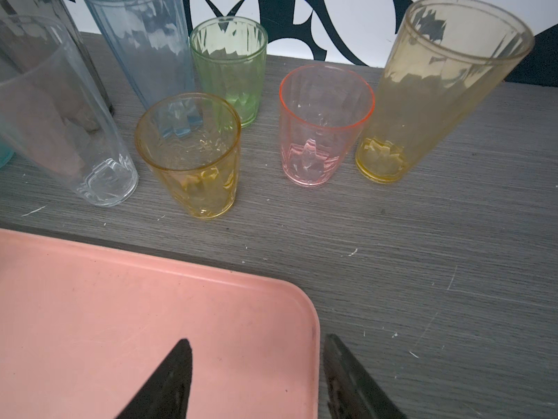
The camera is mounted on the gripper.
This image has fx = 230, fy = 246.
**With the camera held level facing south, which way from centre lies the pink tray located at (72, 317), west or east?**
east

**After a horizontal flip of this photo, the gripper would be on which side of the short pink tumbler located at (311, 125): left or right?**
right

**To slide the pink tray located at (72, 317) to the horizontal centre of the photo, which way should it move, right or left?**
right

